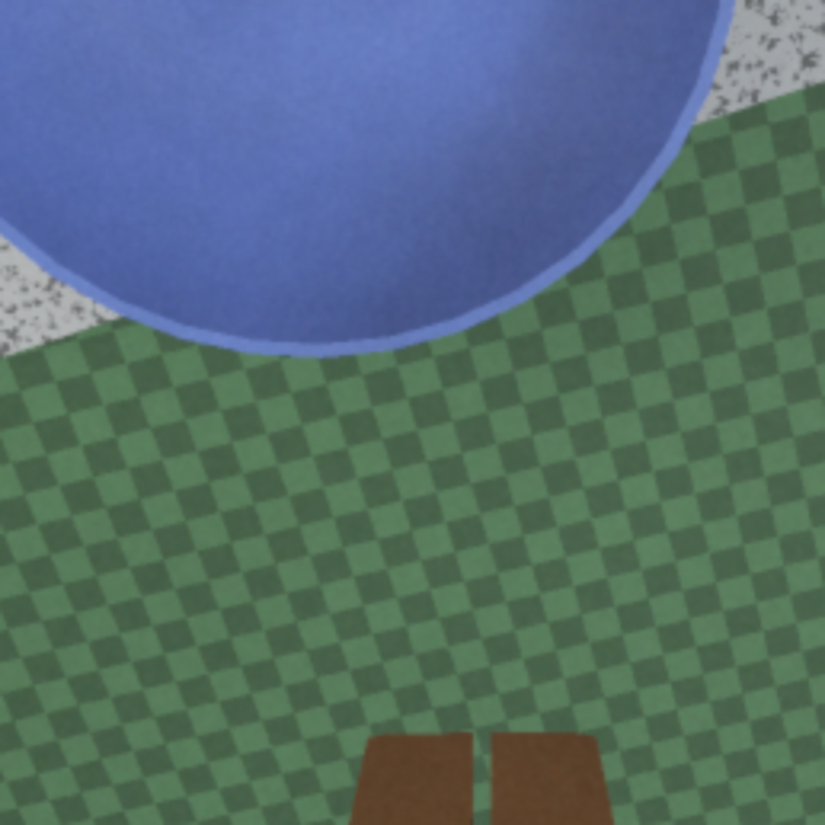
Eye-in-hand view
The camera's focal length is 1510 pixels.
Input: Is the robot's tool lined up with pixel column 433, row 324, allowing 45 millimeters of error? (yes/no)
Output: no
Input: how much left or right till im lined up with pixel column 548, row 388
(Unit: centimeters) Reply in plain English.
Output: Measured left/right from the fingertips, pixel column 548, row 388 sits 1.6 centimeters right.
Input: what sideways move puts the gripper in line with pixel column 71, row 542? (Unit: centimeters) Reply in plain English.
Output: The off-center distance of pixel column 71, row 542 from the gripper centerline is 10.3 centimeters left.
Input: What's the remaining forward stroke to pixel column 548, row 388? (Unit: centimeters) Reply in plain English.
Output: Ignoring sideways offset, pixel column 548, row 388 is ahead of the fingertips along the approach axis by 25.7 centimeters.
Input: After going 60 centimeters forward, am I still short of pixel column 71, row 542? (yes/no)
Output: no
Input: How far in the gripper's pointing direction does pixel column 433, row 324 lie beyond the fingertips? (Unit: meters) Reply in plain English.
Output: The approach depth from the fingertips to pixel column 433, row 324 is about 0.211 meters.
